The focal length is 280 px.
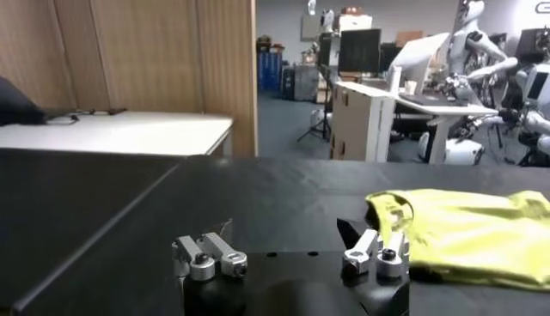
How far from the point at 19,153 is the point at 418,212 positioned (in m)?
1.018

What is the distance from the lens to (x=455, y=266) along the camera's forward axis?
0.347m

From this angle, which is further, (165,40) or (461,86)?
(461,86)

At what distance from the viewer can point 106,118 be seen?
122.7cm

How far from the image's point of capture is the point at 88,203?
53.7 cm

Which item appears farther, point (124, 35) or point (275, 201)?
point (124, 35)

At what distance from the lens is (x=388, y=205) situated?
46.9 cm

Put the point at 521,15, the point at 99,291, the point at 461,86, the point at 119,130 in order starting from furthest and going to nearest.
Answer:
the point at 521,15 → the point at 461,86 → the point at 119,130 → the point at 99,291

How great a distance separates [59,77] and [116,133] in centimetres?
109.9

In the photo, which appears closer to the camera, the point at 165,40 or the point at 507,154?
the point at 165,40

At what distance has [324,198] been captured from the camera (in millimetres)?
572

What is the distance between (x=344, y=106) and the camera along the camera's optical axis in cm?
170.7

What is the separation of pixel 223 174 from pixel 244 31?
0.737 metres

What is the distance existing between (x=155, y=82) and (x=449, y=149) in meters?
2.618

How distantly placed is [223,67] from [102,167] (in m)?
0.789

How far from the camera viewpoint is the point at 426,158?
253.2cm

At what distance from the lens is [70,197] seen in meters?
0.562

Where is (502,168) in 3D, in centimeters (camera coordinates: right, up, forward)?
(58.9, -2.5, 72.5)

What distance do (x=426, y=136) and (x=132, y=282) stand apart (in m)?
3.212

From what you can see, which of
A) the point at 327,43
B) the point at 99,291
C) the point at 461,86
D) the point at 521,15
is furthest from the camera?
the point at 521,15

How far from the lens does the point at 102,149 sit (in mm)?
852

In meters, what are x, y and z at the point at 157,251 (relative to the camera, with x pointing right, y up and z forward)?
(-0.173, -0.135, 0.413)

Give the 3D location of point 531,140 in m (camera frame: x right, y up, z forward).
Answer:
(1.683, 0.122, 1.835)
